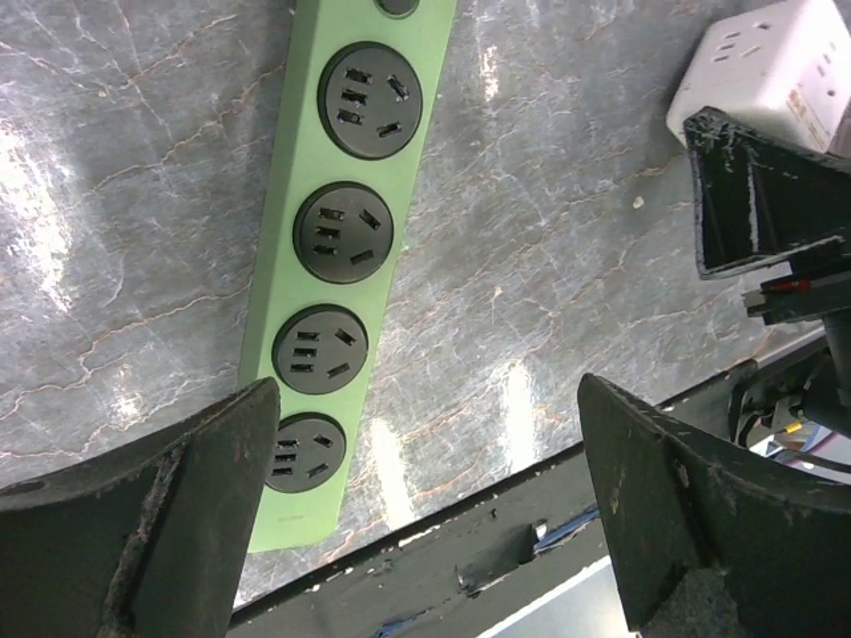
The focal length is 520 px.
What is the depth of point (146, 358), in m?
0.196
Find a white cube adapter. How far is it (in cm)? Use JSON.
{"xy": [773, 65], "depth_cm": 22.3}
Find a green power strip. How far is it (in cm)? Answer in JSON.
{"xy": [309, 162], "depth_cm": 17.0}
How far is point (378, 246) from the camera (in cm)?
19.0
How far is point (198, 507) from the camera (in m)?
0.099
